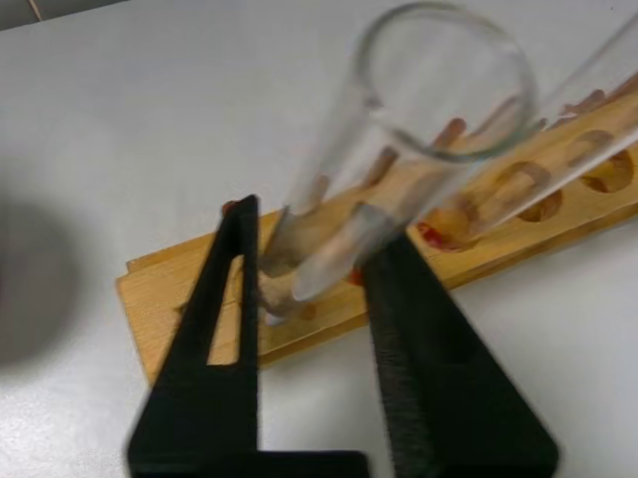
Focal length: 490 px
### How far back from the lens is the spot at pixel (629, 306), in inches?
10.1 in.

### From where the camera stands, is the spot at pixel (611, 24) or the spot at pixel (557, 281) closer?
The spot at pixel (557, 281).

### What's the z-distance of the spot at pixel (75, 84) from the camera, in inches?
9.7 in.

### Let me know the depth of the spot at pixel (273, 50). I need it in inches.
10.8 in.

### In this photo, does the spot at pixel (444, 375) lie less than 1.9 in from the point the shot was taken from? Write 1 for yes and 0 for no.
0

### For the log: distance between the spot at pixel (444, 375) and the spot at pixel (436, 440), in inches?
0.5 in.

